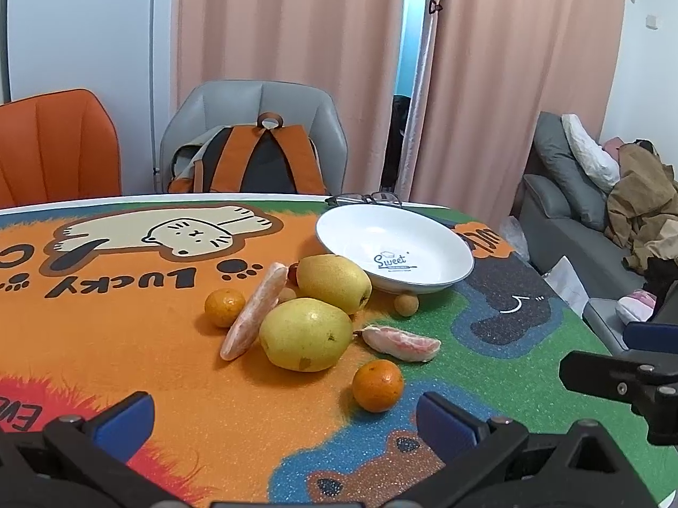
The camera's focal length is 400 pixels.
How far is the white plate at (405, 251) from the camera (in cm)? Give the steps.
Real span ≈ 19.8 cm
Edges: (317, 222), (467, 276)
Apparent span = √((467 - 317)² + (276 - 222)²) = 159 px
Distance from the camera = focal length · real span / apparent span = 400 · 19.8 / 159 = 49.8 cm
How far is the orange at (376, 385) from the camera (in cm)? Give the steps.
Real span ≈ 4.3 cm
Edges: (358, 404), (397, 366)
Apparent span = √((397 - 358)² + (404 - 366)²) = 54 px
Distance from the camera = focal length · real span / apparent span = 400 · 4.3 / 54 = 31.9 cm
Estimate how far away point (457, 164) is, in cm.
176.2
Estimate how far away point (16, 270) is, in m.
0.431
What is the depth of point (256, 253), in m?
0.502
